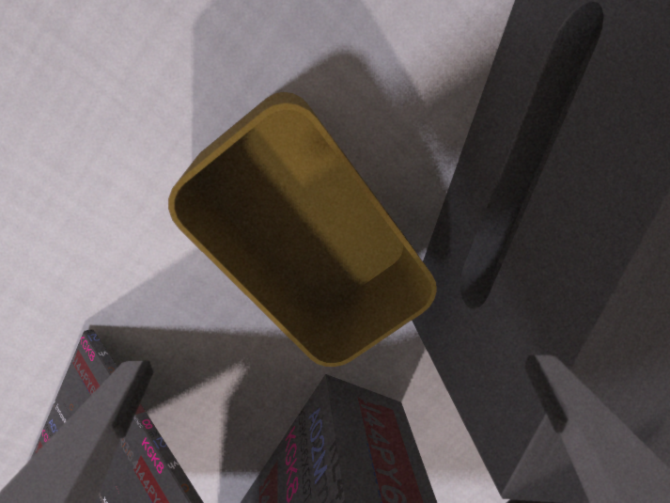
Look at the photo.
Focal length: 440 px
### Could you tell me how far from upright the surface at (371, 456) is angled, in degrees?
0

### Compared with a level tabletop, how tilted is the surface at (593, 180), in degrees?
90

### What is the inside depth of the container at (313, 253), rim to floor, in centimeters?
4.0

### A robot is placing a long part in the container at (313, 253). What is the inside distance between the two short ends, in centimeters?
8.8

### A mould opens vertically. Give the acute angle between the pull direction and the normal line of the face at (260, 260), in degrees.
89

